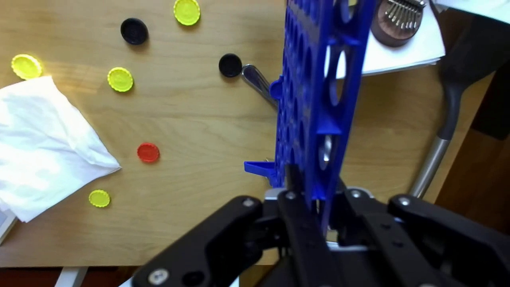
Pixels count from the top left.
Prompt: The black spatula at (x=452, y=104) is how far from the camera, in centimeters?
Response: approximately 42.9 cm

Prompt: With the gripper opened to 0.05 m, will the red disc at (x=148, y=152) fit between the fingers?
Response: yes

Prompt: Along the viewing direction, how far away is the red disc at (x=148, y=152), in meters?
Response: approximately 0.446 m

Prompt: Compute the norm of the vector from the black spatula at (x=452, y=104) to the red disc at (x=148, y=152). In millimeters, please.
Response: approximately 457 mm

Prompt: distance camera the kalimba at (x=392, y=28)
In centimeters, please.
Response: approximately 32.6 cm

